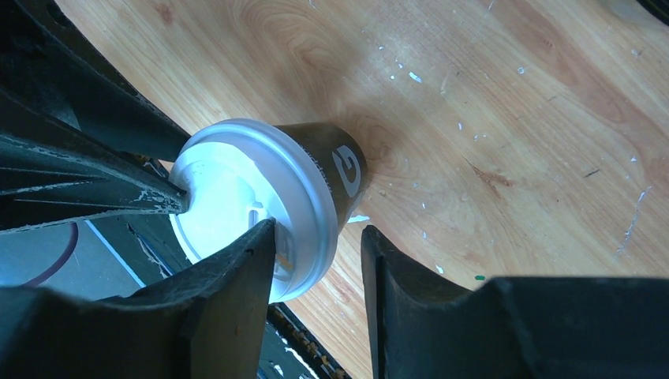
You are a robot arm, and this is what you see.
### What's the depth to the spot at x=227, y=204? Answer in a sentence.
The z-distance from the camera to the spot at x=227, y=204 is 149 millimeters.

### What's the depth to the lid near x=237, y=181? Answer in a sentence.
The z-distance from the camera to the lid near x=237, y=181 is 141 millimeters.

### What's the depth to the spot at x=525, y=20? Answer in a sentence.
The z-distance from the camera to the spot at x=525, y=20 is 165 millimeters.

### What's the depth to the spot at x=509, y=362? Answer in a sentence.
The z-distance from the camera to the spot at x=509, y=362 is 31 millimeters.

### What's the depth to the spot at x=129, y=50? Answer in a sentence.
The z-distance from the camera to the spot at x=129, y=50 is 285 millimeters.

### What's the depth to the spot at x=325, y=181? Answer in a sentence.
The z-distance from the camera to the spot at x=325, y=181 is 142 millimeters.

### I need the actual distance from the spot at x=129, y=50 to the lid near x=237, y=181, not the on-screen one. Answer in a sentence.
Measured in 3D, the distance from the spot at x=129, y=50 to the lid near x=237, y=181 is 226 millimeters.

